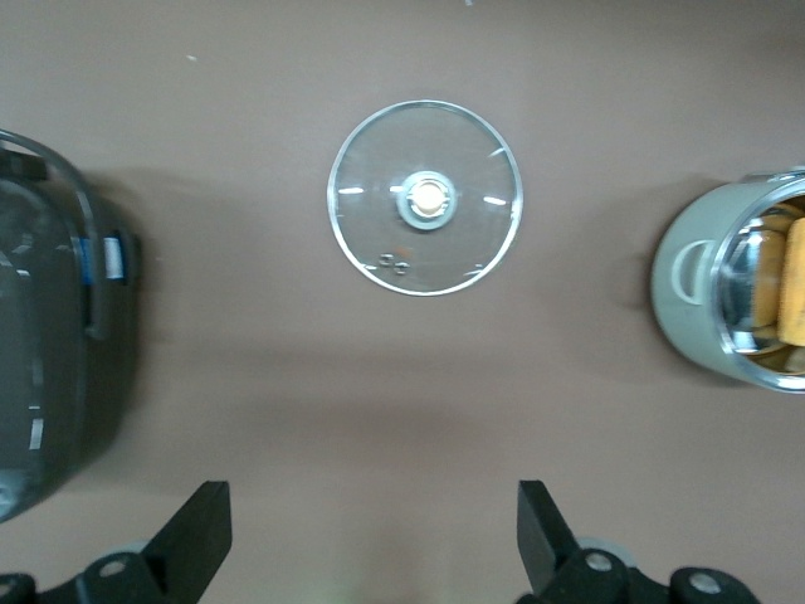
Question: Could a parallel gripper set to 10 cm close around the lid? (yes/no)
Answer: no

